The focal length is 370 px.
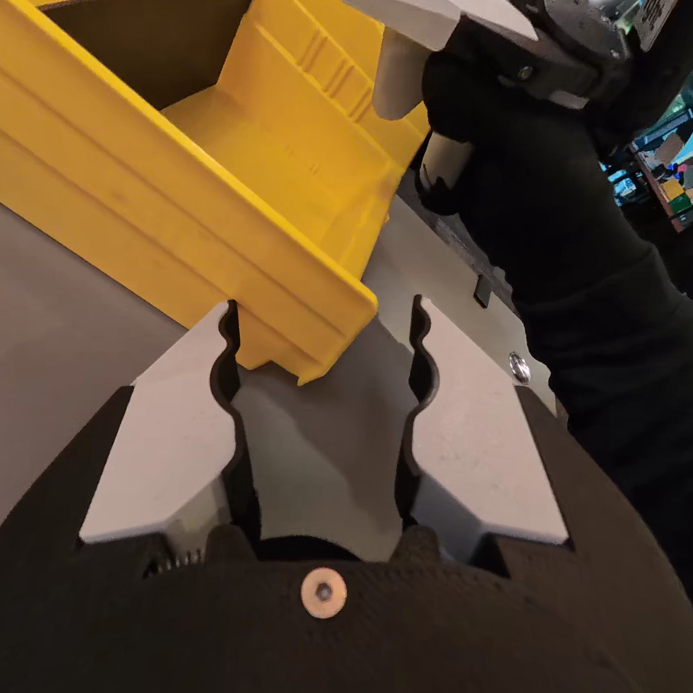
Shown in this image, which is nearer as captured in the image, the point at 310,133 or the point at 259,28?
the point at 259,28

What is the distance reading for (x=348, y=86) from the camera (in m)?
0.249

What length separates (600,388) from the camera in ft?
0.820

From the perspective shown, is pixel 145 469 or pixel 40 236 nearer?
pixel 145 469

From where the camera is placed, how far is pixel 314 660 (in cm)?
4.4

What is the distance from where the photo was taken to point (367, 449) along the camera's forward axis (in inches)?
8.81

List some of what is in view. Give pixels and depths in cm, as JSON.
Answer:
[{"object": "black divider", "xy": [153, 42], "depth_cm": 16.7}, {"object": "yellow bin", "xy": [125, 165], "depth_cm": 10.7}]

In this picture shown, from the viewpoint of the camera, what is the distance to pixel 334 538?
0.618 ft

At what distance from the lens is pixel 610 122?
20.3cm

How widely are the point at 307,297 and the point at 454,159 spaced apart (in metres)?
0.177

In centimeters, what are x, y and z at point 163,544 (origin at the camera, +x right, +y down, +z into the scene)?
(-3.1, 3.3, 6.1)

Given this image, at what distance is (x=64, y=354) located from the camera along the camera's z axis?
14.4 cm

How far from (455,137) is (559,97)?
0.049 metres

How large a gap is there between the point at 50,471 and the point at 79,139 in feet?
0.318

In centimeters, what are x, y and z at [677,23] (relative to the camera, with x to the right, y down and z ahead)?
(14.3, -14.1, 16.5)

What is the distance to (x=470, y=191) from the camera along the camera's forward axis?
251mm

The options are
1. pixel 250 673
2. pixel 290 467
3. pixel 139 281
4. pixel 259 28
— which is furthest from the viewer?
pixel 259 28

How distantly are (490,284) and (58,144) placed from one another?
0.401 metres
